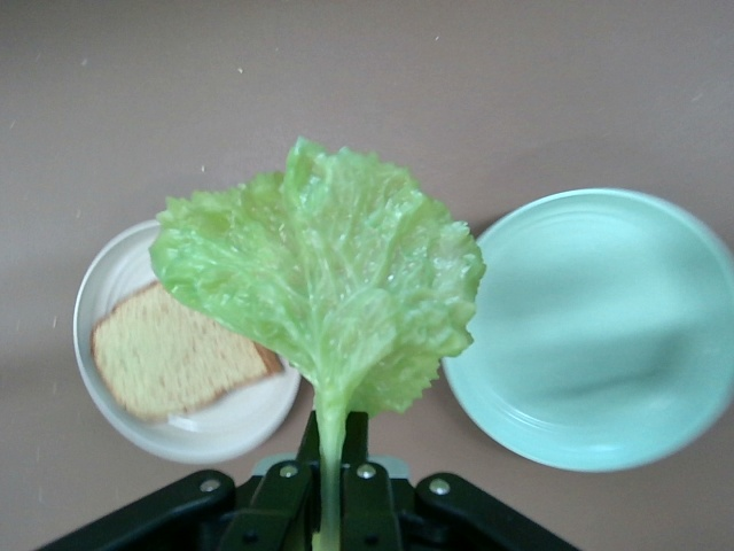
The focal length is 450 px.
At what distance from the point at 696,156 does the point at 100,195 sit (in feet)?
1.515

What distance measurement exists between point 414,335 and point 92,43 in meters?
0.389

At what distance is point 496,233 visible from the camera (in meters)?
0.309

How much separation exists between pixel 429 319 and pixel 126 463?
0.384 metres

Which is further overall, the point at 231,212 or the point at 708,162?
the point at 708,162

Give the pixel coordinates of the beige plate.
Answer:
(98, 287)

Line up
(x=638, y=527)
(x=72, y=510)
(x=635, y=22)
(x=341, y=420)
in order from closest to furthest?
1. (x=341, y=420)
2. (x=635, y=22)
3. (x=638, y=527)
4. (x=72, y=510)

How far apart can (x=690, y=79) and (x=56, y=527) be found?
2.138ft

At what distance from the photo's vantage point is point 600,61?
0.998 ft

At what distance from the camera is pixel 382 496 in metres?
0.106

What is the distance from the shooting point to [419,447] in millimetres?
357

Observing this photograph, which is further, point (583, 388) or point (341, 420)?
point (583, 388)

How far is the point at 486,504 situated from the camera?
103 mm

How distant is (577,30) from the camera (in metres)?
0.304

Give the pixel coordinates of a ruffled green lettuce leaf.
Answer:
(320,287)

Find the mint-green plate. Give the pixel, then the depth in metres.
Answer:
[595,333], 0.320 metres

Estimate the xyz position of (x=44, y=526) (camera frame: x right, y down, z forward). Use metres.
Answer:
(-0.315, 0.241, 0.426)

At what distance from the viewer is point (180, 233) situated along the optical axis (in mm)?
139

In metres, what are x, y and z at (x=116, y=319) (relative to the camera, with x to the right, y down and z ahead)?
(-0.204, 0.034, 0.355)

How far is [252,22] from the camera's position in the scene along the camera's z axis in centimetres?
34.0
